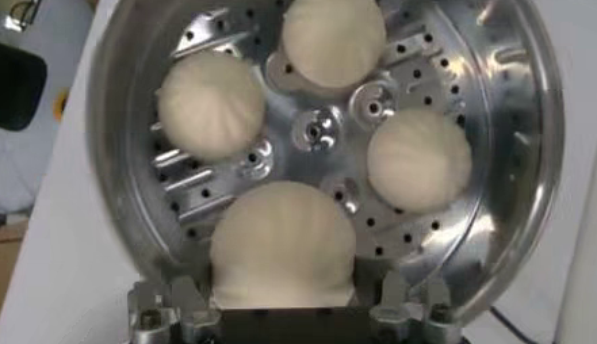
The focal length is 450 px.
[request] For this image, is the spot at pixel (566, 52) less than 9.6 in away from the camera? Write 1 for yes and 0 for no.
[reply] 0
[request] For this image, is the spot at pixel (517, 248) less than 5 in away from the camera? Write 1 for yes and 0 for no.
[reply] 0
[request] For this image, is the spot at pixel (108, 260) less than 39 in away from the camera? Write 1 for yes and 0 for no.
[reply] 1
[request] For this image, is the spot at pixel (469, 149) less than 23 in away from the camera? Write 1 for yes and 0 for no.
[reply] 1
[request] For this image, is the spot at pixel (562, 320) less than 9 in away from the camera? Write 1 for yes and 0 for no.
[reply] 0
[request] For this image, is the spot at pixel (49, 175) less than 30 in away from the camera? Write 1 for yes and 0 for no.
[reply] 1
